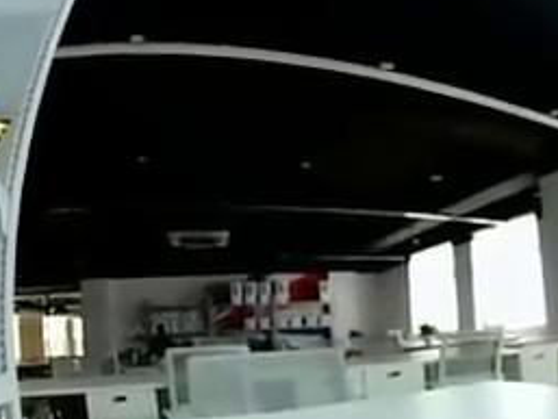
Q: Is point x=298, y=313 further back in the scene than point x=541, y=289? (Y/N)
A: Y
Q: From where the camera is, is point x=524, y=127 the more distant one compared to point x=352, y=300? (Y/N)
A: N
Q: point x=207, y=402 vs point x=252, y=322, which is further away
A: point x=252, y=322
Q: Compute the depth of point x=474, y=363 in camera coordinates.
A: 2.61 meters
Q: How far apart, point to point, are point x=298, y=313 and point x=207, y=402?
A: 4.79 meters
